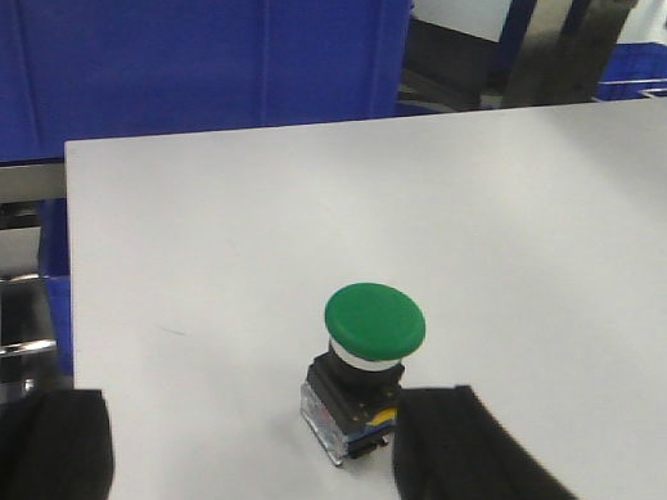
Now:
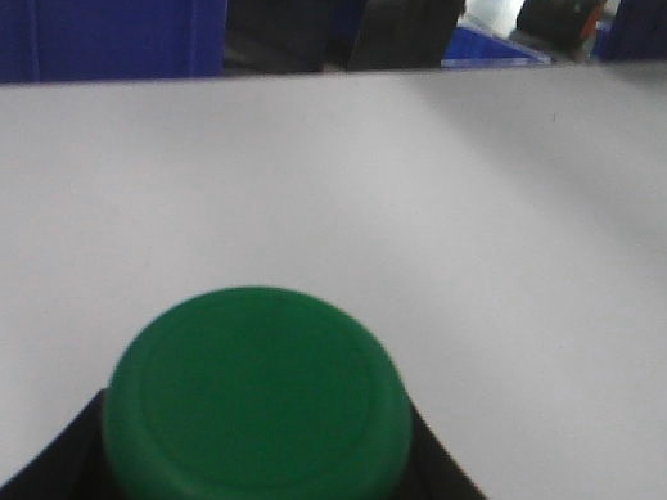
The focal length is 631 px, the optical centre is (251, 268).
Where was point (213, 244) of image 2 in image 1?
[382, 231]
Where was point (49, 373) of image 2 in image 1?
[288, 293]
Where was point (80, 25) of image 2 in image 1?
[294, 84]
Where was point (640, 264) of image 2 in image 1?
out of view
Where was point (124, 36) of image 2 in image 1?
[323, 90]
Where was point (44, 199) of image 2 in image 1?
[278, 202]
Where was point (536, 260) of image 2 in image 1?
[621, 249]
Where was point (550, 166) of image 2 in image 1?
[659, 181]
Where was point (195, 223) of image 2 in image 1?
[370, 217]
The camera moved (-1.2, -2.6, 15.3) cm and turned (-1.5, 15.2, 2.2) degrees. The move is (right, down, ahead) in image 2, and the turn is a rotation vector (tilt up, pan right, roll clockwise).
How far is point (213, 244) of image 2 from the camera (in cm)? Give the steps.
Match in image 1: (382, 231)
Lens distortion: small
Without the rotation = (382, 231) rotated by (1.5, -15.2, -2.2) degrees = (211, 213)
Disparity in y = 213 − 244 = -31 px
Pixels from centre = 213 − 268 = -55 px
Depth = (focal length × move down − pixels from centre × move ahead) ÷ disparity = (631 × (-2.6) − (-55) × 15.3) ÷ (-31) = (-1640.6 − (-841.5)) ÷ (-31) = -799.1 ÷ (-31) = 25.8 cm
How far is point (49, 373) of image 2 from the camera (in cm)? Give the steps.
Match in image 1: (288, 293)
Lens distortion: small
Without the rotation = (288, 293) rotated by (1.5, -15.2, -2.2) degrees = (119, 279)
Disparity in y = 279 − 373 = -94 px
Pixels from centre = 279 − 268 = 11 px
Depth = (focal length × move down − pixels from centre × move ahead) ÷ disparity = (631 × (-2.6) − 11 × 15.3) ÷ (-94) = (-1640.6 − 168.3) ÷ (-94) = -1808.9 ÷ (-94) = 19.2 cm
